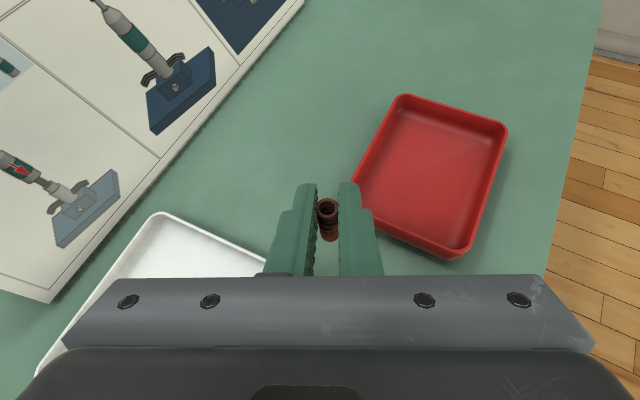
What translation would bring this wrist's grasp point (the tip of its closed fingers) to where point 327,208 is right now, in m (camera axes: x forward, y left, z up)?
(-0.004, 0.001, -0.005)

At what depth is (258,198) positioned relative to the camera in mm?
266

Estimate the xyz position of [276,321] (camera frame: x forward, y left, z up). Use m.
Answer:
(0.065, 0.010, -0.027)

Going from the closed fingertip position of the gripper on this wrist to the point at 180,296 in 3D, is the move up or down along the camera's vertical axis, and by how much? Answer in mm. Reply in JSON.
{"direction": "down", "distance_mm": 25}

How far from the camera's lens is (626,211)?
1047 mm

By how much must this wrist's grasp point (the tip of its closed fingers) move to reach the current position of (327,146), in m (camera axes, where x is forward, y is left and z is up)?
(0.122, -0.003, 0.051)

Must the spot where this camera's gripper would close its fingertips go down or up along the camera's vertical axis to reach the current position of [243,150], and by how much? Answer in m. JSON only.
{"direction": "up", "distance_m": 0.048}

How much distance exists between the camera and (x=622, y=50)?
133.9 centimetres

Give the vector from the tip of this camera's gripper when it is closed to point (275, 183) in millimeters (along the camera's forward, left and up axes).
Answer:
(108, 45, 14)

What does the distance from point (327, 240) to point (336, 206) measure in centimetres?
3.8

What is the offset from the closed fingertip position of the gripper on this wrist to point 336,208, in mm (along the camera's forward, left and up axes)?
(-17, -4, -5)

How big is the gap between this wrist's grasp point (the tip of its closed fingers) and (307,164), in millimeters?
120

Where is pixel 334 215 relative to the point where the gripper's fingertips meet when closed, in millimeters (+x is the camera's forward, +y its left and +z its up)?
(-18, -2, -8)

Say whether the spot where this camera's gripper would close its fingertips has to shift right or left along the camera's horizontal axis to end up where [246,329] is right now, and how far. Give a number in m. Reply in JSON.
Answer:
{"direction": "left", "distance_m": 0.020}

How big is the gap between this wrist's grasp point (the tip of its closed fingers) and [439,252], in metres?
0.11

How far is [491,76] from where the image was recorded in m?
0.31

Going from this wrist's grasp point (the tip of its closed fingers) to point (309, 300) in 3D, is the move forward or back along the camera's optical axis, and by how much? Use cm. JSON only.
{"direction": "back", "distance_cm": 9.4}

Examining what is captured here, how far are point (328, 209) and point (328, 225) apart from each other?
0.40 inches

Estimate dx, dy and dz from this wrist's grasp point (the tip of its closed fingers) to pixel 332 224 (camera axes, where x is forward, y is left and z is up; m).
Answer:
(-0.010, -0.002, -0.013)
